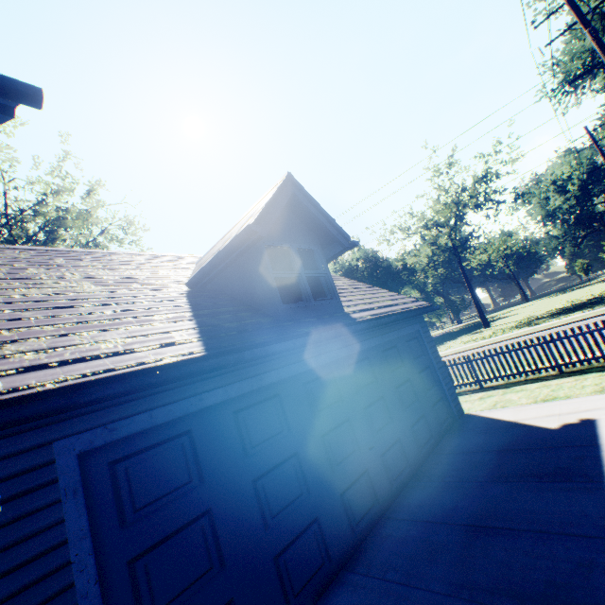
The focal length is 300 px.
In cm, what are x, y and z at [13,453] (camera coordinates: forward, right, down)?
(258, -247, 129)

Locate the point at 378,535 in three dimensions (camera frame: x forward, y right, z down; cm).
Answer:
(489, 123, 376)

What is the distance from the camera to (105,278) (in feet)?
20.5

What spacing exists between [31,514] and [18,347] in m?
1.67

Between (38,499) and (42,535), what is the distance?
0.28 metres

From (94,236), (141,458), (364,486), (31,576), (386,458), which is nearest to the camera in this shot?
(31,576)

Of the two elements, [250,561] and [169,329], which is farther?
[169,329]

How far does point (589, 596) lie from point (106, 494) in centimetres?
473

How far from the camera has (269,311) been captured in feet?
19.4

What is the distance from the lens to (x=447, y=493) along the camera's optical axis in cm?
537

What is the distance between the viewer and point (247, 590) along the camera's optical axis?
3453 millimetres

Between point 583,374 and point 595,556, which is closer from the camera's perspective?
point 595,556

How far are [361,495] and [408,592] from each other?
160cm

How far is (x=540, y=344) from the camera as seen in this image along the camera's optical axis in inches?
406

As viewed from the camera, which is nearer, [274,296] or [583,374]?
[274,296]

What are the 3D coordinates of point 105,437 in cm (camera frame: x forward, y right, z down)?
(305, -199, 136)

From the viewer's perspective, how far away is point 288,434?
15.2 feet

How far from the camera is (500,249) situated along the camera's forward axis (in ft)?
228

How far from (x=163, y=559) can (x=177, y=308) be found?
3431 mm

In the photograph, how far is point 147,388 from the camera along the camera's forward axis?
3182mm

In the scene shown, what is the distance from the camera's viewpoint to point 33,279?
212 inches

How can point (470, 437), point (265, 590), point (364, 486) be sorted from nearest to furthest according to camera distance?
point (265, 590) → point (364, 486) → point (470, 437)

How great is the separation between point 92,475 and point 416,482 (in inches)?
227
